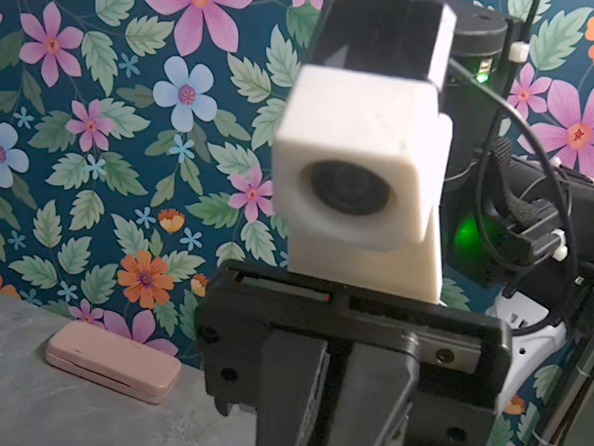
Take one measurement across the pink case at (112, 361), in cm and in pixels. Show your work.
Physical span ~ 16.6 cm
Opposite edges: (52, 337), (173, 385)
Span in the image = sqrt((173 - 52)**2 + (385 - 337)**2) = 130 px
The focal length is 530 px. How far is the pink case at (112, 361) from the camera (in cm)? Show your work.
Depth = focal length * physical span / span in the image = 530 * 16.6 / 130 = 67.7 cm
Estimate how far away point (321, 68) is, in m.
0.111
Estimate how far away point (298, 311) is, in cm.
17.4
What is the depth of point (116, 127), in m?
0.744
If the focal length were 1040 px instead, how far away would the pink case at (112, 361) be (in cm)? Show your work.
Depth = focal length * physical span / span in the image = 1040 * 16.6 / 130 = 132.8 cm
